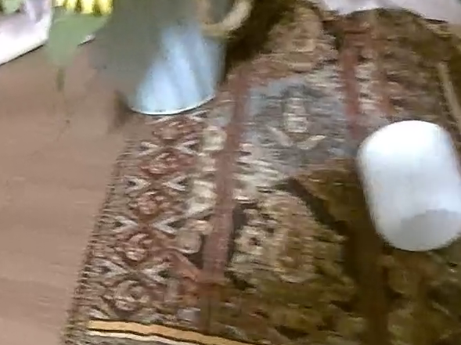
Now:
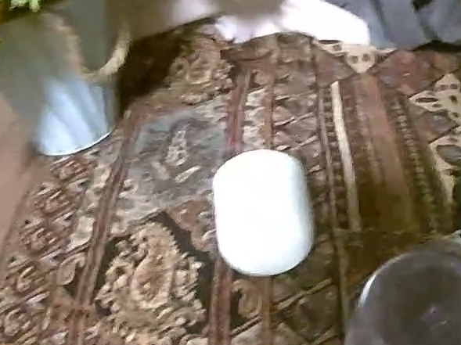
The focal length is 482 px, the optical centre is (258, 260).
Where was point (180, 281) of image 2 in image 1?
[324, 254]
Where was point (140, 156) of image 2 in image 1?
[255, 120]
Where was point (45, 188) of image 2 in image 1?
[148, 149]
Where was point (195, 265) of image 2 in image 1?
[337, 238]
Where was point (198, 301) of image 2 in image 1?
[347, 276]
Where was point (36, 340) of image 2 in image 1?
[159, 317]
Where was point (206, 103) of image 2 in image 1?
[315, 72]
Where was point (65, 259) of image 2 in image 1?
[184, 226]
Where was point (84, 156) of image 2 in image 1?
[188, 116]
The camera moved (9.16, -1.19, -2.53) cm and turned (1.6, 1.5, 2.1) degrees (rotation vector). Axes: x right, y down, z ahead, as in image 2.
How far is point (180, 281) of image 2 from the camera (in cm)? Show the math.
Same point in image 1: (324, 254)
Lens distortion: small
Without the rotation = (324, 254) rotated by (-1.6, -1.5, -2.1) degrees = (311, 265)
Shift in x = 311 - 180 = 131 px
Pixels from centre = 311 - 258 = 53 px
Depth = (focal length · move right - pixels from centre · move ahead) / shift = (482 · 9.16 - 53 · (-2.53)) / 131 = (4415.12 - (-134.09)) / 131 = 4549.21 / 131 = 34.7 cm
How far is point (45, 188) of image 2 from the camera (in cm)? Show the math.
Same point in image 1: (148, 149)
Lens distortion: too large to triangulate
Depth by eye ≈ 41.2 cm
